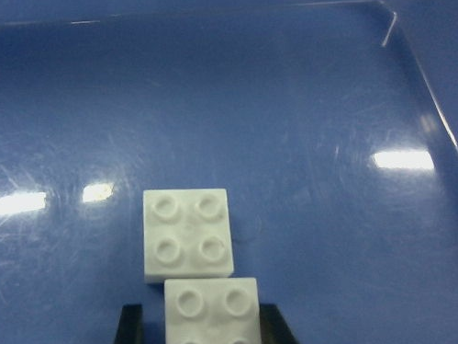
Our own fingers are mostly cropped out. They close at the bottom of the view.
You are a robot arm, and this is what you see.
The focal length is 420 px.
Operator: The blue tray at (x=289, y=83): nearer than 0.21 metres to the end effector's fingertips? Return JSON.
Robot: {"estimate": true}
